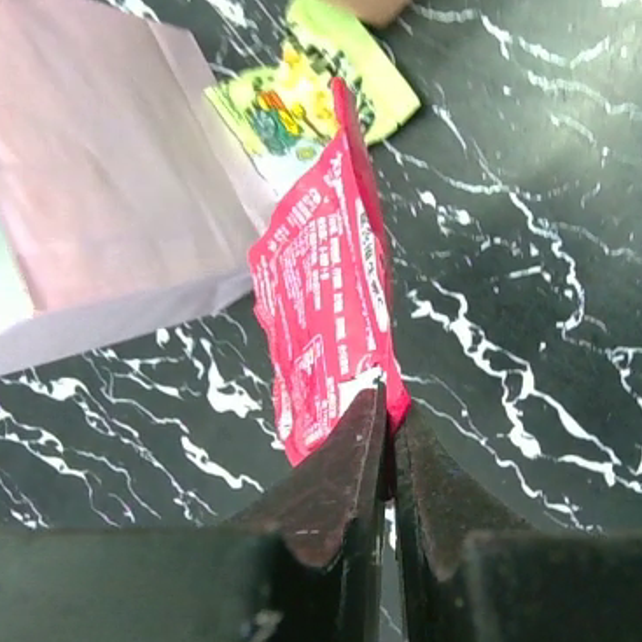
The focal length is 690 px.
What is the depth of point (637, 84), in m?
0.33
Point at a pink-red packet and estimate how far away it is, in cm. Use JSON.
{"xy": [319, 263], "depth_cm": 16.2}
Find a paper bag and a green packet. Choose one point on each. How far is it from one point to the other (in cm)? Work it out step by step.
Paper bag: at (133, 205), depth ~ 27.9 cm
Green packet: at (277, 109), depth ~ 36.8 cm
Difference in the image plane ~ 7.9 cm
Depth difference = 36.8 - 27.9 = 8.9 cm
Total distance = sqrt(difference in the image plane**2 + depth difference**2) = sqrt(7.9**2 + 8.9**2) = 11.9 cm
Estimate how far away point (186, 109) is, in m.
0.36
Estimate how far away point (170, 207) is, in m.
0.30
